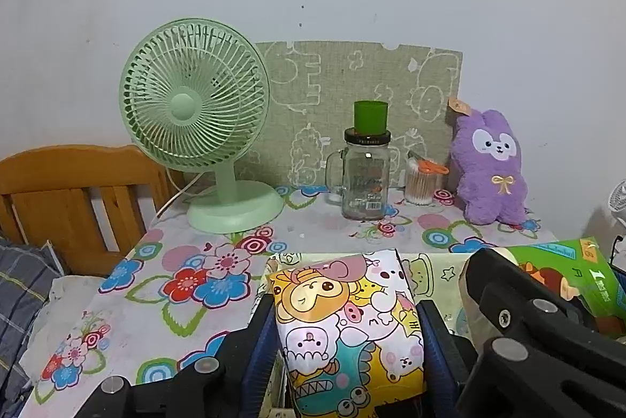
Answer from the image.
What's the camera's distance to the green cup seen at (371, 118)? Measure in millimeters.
472 mm
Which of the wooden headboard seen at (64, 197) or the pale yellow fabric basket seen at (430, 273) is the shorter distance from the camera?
the pale yellow fabric basket
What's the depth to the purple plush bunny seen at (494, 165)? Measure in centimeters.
51.8 cm
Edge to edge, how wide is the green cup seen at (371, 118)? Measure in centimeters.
5.0 cm
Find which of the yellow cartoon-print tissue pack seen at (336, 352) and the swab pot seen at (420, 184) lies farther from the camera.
the swab pot
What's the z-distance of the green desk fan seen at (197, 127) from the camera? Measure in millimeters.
376 mm
